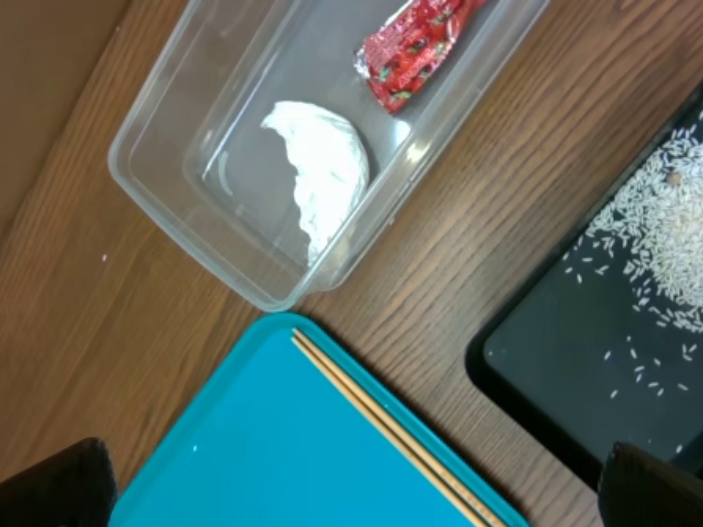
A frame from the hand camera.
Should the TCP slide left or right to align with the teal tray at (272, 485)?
left
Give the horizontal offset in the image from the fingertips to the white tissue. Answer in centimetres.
left 2.5 cm
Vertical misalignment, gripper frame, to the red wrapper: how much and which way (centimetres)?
up 7.1 cm
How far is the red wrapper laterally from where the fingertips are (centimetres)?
right 3.6 cm
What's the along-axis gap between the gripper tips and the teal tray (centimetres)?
26.8 cm
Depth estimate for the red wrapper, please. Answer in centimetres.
37.8 cm
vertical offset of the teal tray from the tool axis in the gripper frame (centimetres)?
down 28.6 cm
